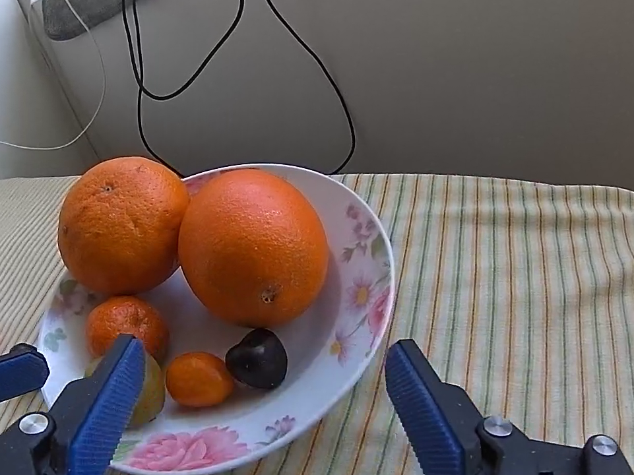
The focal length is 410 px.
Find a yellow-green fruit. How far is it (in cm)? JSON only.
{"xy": [151, 400], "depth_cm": 14.3}
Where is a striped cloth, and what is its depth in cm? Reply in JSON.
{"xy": [580, 311], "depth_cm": 14.6}
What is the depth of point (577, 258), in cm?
16.2
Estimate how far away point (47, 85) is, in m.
0.531
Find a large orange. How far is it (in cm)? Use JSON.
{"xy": [253, 248], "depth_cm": 15.0}
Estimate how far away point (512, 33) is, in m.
0.291
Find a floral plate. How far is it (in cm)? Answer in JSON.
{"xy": [330, 344], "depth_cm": 15.6}
